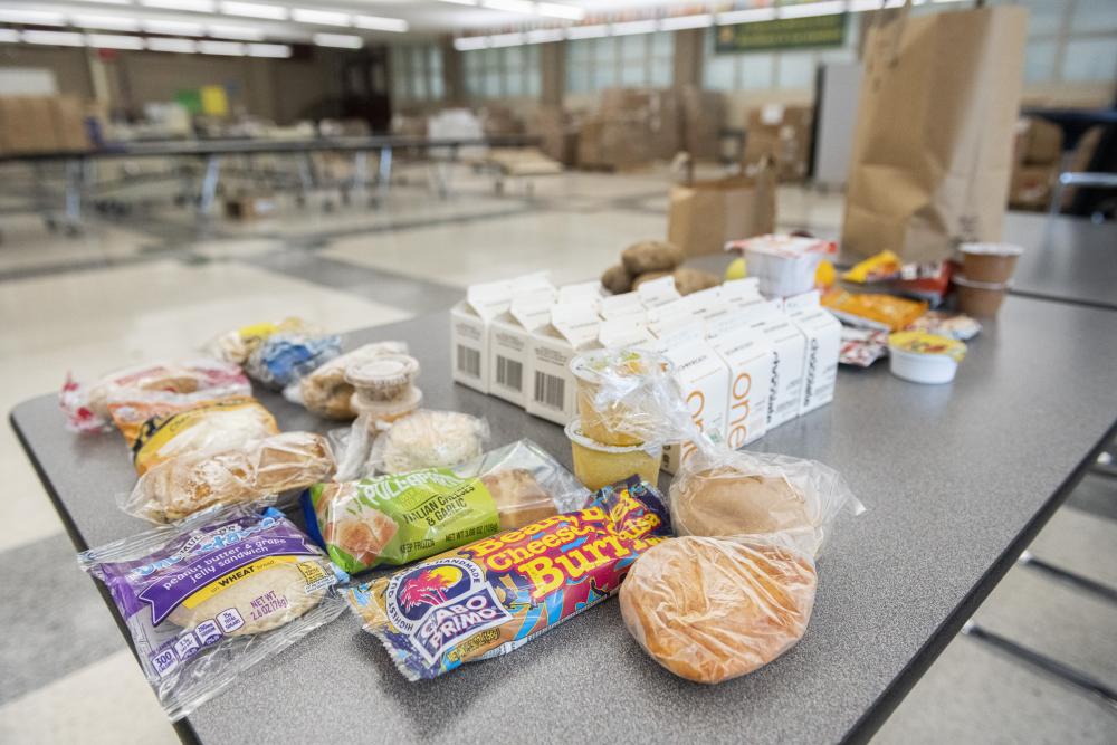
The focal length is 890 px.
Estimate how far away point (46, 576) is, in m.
1.180
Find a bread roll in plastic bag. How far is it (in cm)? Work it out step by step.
Location: (718, 604)
Endpoints: (622, 615), (814, 591)
Apparent size = √((814 - 622)² + (615 - 591)²) = 193 px
Real size ≈ 9.7 cm
Distance from the camera = focal length · real size / apparent size = 890 · 9.7 / 193 = 44.7 cm
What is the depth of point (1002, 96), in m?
1.006
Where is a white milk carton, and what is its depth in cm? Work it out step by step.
Location: (697, 388)
Endpoints: (677, 469), (696, 324)
Apparent size = √((696 - 677)² + (469 - 324)²) = 146 px
Real size ≈ 9.9 cm
Distance from the camera = focal length · real size / apparent size = 890 · 9.9 / 146 = 60.3 cm
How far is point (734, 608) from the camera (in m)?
0.438
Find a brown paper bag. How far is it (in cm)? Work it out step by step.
Location: (721, 211)
Endpoints: (667, 230), (774, 193)
Apparent size = √((774 - 667)² + (230 - 193)²) = 113 px
Real size ≈ 15.3 cm
Distance from the camera = focal length · real size / apparent size = 890 · 15.3 / 113 = 120.5 cm
